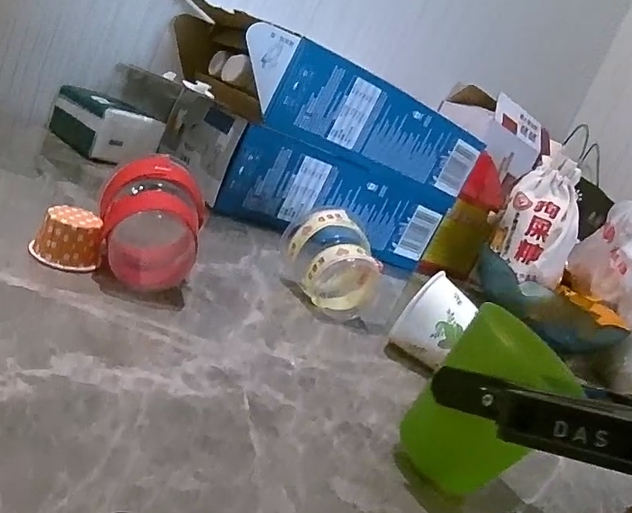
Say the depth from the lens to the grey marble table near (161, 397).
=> 24.8 centimetres
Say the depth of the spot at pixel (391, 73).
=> 95.0 centimetres
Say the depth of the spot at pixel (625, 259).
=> 68.5 centimetres
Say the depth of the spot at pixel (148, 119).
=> 63.8 centimetres
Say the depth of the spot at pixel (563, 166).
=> 73.3 centimetres
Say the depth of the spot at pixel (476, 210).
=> 81.8 centimetres
